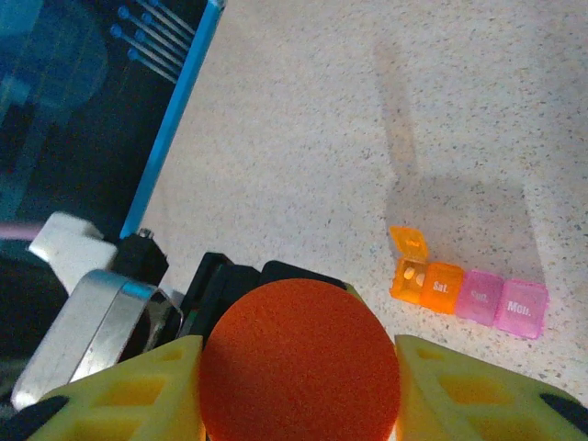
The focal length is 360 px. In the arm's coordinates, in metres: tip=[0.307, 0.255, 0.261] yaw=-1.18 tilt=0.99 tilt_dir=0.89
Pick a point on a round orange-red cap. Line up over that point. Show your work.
Round orange-red cap: at (299, 363)
Spot straight below the gripper: (300, 357)
Offset right in the image ≈ 0.005 m
Offset up in the image ≈ -0.001 m
Image right, in the arm's axes = (cos(yaw), sin(yaw)) = (cos(-1.18), sin(-1.18)) = (0.381, -0.925)
Image up, in the arm's axes = (-sin(yaw), cos(yaw)) = (0.925, 0.381)
Move = offset right × image right + offset up × image up = 0.005 × (0.381, -0.925) + (-0.001) × (0.925, 0.381) = (0.001, -0.005) m
Target = tip + move = (0.307, 0.255) + (0.001, -0.005) = (0.308, 0.250) m
Length of the move = √(0.001² + (-0.005)²) = 0.005 m
Lined up to begin with (within 0.02 m)? 0.005 < 0.02, so yes
